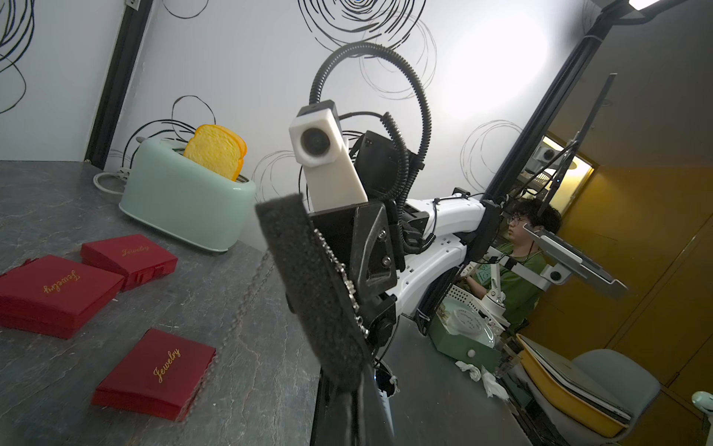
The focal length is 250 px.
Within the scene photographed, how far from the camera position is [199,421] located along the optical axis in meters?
0.280

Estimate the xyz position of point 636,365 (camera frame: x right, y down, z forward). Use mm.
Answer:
(1007, 469, 888)

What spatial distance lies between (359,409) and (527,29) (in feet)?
2.857

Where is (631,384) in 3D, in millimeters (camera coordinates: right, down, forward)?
(946, 508, 850)

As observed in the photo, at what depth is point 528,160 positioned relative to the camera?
68.3 centimetres

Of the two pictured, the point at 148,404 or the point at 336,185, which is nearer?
the point at 336,185

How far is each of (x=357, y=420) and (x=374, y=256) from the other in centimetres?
12.7

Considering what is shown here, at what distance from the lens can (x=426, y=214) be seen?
36.0 cm

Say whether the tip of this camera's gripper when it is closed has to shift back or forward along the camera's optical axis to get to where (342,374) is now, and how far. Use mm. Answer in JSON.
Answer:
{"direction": "back", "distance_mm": 20}

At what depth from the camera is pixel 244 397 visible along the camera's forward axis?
12.88 inches

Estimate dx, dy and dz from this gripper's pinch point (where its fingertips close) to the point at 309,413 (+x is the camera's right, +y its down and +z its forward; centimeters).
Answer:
(-6.4, 19.8, 25.8)

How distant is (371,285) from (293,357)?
0.331 m

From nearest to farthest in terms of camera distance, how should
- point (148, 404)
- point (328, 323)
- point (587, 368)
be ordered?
point (328, 323) < point (148, 404) < point (587, 368)

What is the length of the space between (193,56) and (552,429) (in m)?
1.459

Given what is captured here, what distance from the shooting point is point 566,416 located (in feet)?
2.589

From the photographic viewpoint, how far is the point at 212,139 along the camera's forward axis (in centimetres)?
52.0

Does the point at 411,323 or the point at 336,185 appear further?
the point at 411,323

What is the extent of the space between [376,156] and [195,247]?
0.484 meters

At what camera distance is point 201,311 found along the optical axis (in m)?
0.413

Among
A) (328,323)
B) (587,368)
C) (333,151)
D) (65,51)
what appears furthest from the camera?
(587,368)

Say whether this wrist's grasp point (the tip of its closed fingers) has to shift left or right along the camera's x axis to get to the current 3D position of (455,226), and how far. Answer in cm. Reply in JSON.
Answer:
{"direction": "right", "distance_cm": 17.4}

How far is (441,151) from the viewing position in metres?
0.693

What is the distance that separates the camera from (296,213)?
8.2 cm

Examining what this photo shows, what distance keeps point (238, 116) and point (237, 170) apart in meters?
0.202

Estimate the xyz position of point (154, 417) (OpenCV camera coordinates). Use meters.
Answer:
(-0.211, 0.190, 0.263)

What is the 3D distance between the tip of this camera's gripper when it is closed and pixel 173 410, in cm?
28.9

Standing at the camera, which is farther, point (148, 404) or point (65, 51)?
point (65, 51)
